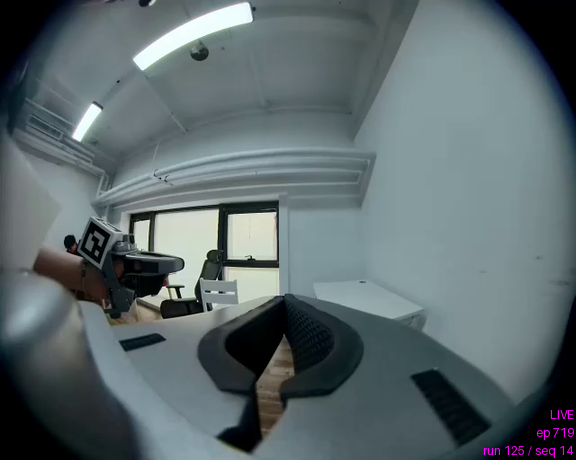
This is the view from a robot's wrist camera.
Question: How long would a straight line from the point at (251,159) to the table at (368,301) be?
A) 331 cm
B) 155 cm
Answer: B

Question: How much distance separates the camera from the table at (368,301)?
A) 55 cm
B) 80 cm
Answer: B

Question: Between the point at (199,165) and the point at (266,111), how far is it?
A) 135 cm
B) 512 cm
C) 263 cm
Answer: A

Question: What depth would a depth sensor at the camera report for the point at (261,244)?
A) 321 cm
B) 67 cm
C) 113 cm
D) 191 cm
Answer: D

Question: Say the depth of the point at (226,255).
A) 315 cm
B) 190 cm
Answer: B

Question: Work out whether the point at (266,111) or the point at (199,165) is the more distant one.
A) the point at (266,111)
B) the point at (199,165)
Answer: A

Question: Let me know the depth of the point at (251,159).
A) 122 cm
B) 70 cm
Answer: A

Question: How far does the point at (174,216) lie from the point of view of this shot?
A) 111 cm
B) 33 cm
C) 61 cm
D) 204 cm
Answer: D

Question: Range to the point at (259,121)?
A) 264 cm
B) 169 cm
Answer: B

